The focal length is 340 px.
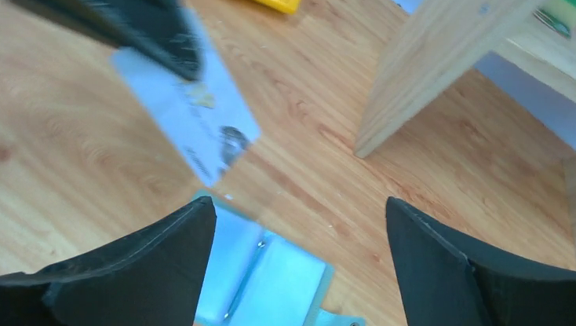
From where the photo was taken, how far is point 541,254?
1.512ft

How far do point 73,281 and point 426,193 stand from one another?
438 millimetres

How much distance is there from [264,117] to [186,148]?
221mm

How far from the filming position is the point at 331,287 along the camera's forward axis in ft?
1.118

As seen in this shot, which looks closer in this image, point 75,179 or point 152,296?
point 152,296

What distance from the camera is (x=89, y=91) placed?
34.8 centimetres

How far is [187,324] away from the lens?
0.118m

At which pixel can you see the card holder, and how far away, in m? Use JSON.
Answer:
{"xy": [267, 283], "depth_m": 0.312}

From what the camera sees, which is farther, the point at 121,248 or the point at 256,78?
the point at 256,78

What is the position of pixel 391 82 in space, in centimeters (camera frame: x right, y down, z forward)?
(12.8, -9.9, 41.1)

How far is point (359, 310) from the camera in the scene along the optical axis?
0.340m

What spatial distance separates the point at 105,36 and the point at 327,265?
27.4 centimetres

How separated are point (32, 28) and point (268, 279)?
1.153ft

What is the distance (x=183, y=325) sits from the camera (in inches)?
4.45

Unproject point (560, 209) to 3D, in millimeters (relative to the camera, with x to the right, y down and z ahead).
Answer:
(439, 74, 517)

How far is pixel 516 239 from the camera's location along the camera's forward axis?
1.497ft

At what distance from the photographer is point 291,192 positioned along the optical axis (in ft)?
1.224

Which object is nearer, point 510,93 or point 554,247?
point 554,247
